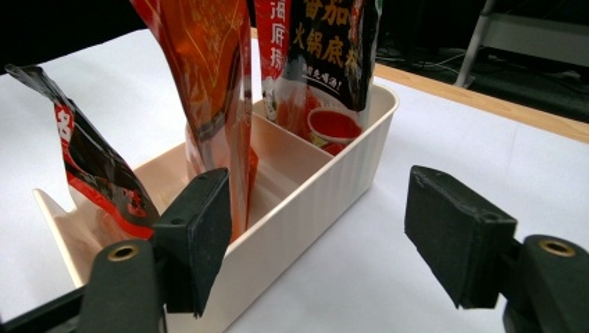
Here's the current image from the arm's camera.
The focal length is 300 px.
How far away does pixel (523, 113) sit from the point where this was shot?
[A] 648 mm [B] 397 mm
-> B
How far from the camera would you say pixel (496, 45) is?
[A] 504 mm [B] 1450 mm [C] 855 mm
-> B
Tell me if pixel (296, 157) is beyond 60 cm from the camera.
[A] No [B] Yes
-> A
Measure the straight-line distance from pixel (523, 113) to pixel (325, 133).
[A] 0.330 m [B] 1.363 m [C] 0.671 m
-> A
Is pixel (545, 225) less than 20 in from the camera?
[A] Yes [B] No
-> A
